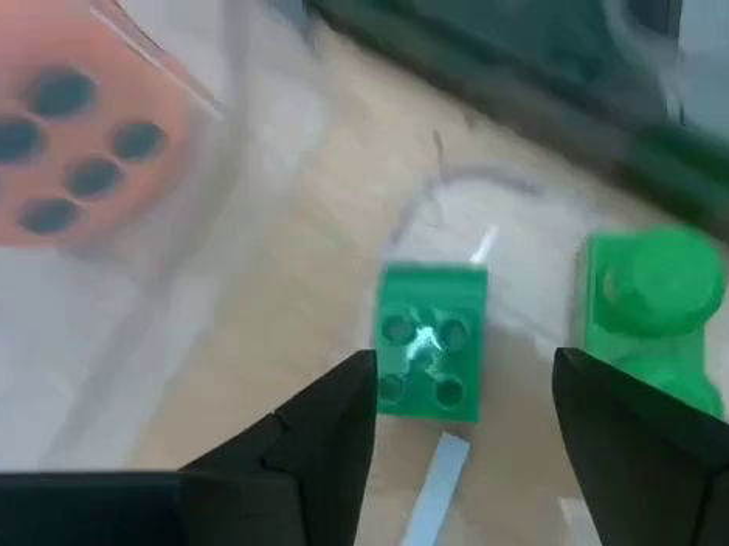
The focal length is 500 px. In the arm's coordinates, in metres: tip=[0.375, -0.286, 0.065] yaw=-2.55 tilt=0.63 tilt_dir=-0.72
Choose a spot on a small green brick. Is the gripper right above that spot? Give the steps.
Small green brick: pixel (433, 342)
Where the gripper would land: (472, 375)
Offset right in the picture ~ -0.011 m
Offset up in the picture ~ 0.009 m
Picture right, in the arm's axes = (cos(yaw), sin(yaw)) = (cos(-2.55), sin(-2.55)) = (-0.830, -0.558)
Picture up, in the arm's axes = (-sin(yaw), cos(yaw)) = (0.558, -0.830)
Move = offset right * picture right + offset up * picture up = -0.011 * (-0.830, -0.558) + 0.009 * (0.558, -0.830) = (0.014, -0.001) m
Goal = tip + move = (0.375, -0.286) + (0.014, -0.001) = (0.389, -0.287) m
Distance to move = sqrt(0.014**2 + (-0.001)**2) = 0.014 m
Lined up (within 0.02 m)? 0.014 < 0.02, so yes
